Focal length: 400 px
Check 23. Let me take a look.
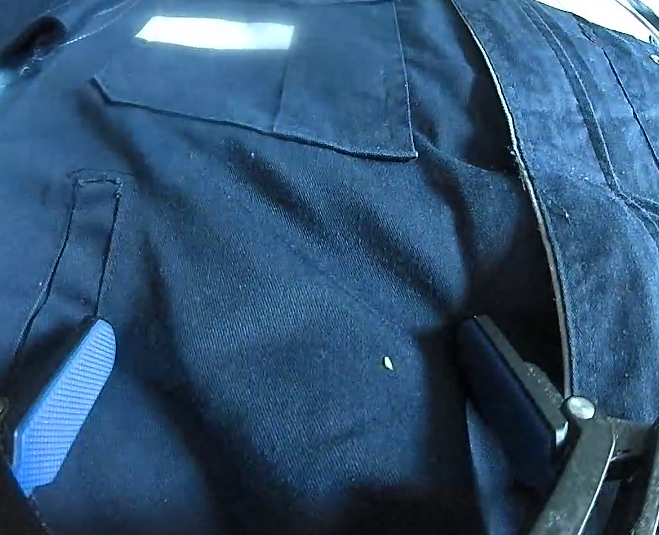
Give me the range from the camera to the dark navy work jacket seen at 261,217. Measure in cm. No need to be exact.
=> 12 cm.
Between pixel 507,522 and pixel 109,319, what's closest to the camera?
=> Pixel 507,522.
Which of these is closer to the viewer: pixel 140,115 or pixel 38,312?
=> Pixel 38,312.
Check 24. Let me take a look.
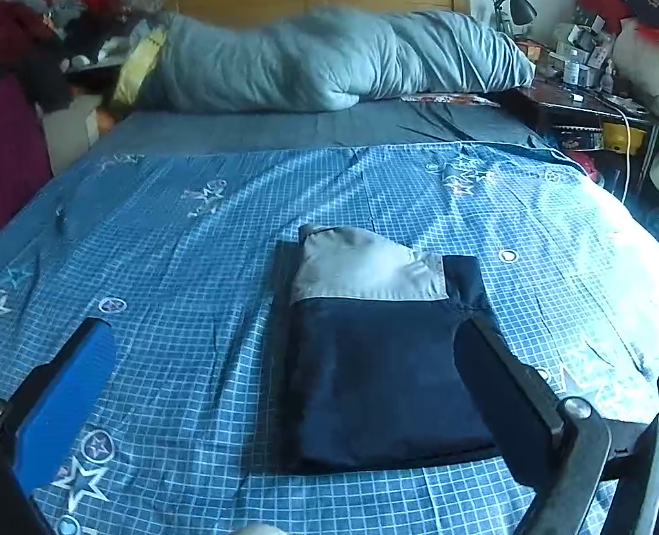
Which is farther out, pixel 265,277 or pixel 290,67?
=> Pixel 290,67.
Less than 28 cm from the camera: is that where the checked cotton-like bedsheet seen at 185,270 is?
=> No.
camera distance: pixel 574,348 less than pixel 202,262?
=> Yes.
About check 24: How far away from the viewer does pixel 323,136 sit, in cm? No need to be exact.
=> 107 cm.
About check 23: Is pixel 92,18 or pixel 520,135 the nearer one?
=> Pixel 520,135.
